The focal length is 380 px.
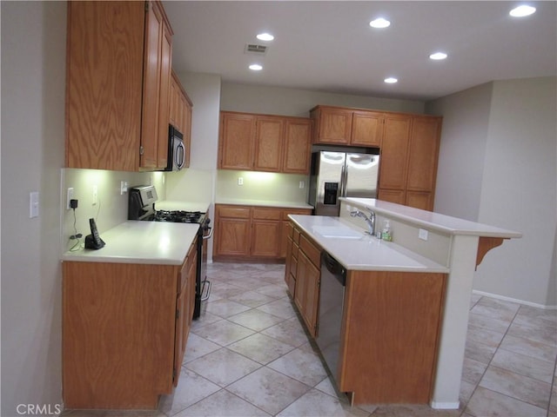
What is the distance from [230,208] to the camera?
5.35 meters

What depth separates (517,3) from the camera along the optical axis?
8.73 ft

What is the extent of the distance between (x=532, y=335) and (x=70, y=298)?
12.8 ft

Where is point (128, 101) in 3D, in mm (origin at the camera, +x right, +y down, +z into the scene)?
(-792, -567, 1989)

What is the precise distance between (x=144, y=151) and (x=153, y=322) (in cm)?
94

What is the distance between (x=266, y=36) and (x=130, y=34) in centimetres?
186

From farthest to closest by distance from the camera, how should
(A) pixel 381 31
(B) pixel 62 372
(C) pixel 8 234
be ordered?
(A) pixel 381 31 → (B) pixel 62 372 → (C) pixel 8 234

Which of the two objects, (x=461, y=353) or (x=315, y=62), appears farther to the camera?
(x=315, y=62)

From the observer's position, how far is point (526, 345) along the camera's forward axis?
11.0ft

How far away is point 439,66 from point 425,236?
8.65 feet

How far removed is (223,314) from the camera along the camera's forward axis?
3.53 metres

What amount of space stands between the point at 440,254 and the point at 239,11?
7.86 ft

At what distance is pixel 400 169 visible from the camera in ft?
18.9

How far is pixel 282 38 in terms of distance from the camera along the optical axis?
3592 mm

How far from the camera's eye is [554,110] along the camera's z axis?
4262 millimetres

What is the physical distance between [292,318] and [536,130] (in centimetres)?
355

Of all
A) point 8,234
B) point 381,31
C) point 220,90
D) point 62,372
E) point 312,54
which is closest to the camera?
point 8,234

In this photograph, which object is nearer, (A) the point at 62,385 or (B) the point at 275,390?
(A) the point at 62,385

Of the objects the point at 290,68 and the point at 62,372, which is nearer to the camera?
the point at 62,372

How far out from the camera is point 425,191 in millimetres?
5844

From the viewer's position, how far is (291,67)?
456cm

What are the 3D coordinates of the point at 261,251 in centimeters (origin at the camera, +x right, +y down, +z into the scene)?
(-25, 62, 545)

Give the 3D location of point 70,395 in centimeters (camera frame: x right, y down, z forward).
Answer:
(-113, 102, 205)
